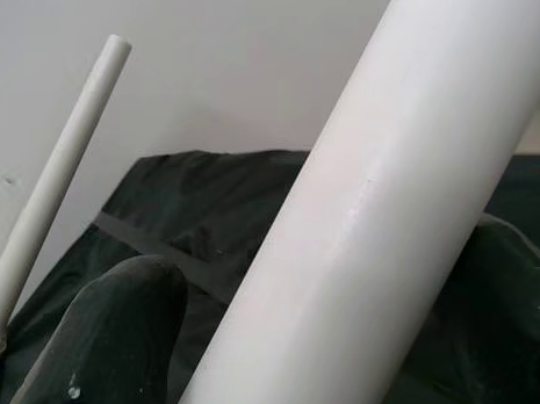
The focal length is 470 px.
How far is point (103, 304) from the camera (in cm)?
7.3
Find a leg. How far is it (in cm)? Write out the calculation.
Position in the image: (364, 233)
Edges: (301, 172), (458, 256)
Size in the image = √((458 - 301)² + (256 - 172)²) = 178 px
Physical size ≈ 3.0 cm
Depth = focal length · physical size / size in the image = 470 · 3.0 / 178 = 7.9 cm
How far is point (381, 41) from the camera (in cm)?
8.4
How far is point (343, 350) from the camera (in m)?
0.074
